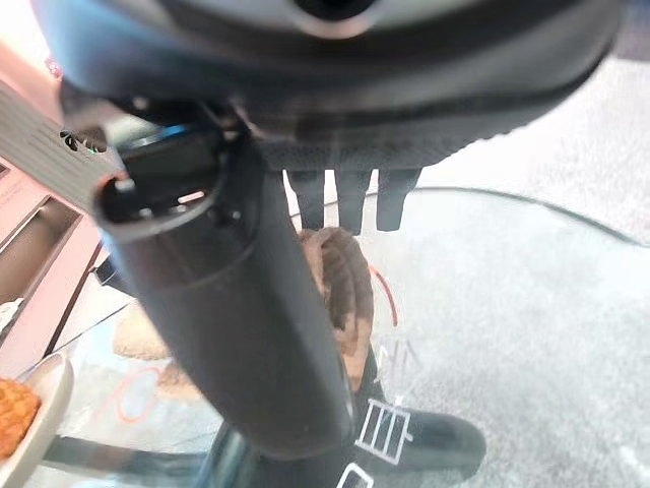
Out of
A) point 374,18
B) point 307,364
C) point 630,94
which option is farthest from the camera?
point 630,94

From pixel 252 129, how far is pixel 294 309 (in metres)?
0.036

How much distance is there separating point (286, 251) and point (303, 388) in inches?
1.31

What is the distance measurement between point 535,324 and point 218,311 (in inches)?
5.19

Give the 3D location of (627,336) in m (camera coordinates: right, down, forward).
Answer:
(0.108, 0.029, 0.106)

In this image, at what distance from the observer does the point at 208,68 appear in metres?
0.045

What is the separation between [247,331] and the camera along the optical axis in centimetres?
6.1

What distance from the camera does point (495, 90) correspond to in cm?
4.8

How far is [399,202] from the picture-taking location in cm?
10.6

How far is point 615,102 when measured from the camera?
1.831ft

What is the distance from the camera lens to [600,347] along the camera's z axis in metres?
0.110

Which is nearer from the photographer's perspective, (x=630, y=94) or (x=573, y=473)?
(x=573, y=473)

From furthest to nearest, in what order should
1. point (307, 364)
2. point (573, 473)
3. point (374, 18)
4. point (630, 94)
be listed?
point (630, 94), point (573, 473), point (307, 364), point (374, 18)

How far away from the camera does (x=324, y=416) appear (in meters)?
0.078

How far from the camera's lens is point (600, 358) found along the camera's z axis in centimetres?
10.8

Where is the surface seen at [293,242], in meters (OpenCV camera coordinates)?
(-0.006, -0.002, 0.066)

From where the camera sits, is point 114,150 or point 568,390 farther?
point 568,390

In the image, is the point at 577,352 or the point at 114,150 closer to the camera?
the point at 114,150

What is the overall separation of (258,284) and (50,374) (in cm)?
50.4

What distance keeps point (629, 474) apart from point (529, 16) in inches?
5.03

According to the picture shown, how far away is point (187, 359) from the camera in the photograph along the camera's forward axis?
0.064 metres

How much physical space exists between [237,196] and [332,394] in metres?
0.055

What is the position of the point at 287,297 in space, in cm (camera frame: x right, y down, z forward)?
(-0.7, 0.9, 6.4)
